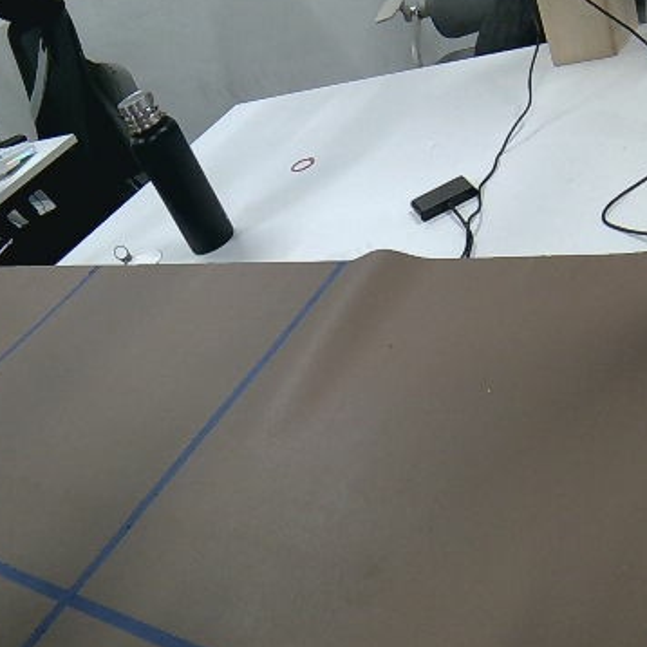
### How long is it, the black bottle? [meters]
0.229

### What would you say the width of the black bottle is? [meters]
0.065

